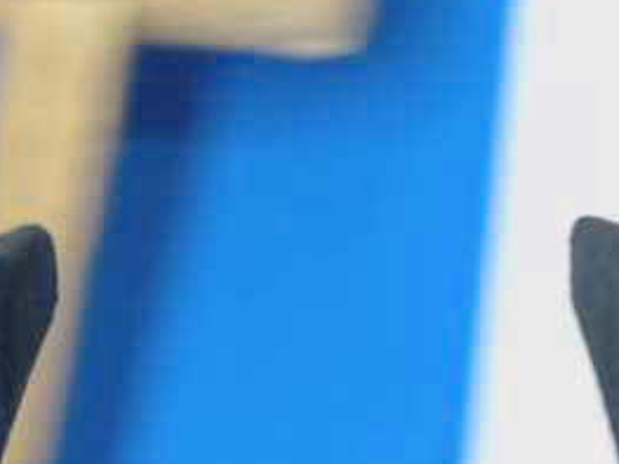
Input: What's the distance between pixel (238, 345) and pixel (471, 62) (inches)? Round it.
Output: Around 3 in
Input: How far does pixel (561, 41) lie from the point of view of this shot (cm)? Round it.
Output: Around 32 cm
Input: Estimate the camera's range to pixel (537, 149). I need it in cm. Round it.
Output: Around 31 cm
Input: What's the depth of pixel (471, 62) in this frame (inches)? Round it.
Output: Around 12 in
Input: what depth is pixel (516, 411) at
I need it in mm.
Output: Around 285 mm
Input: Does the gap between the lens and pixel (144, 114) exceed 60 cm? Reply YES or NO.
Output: NO
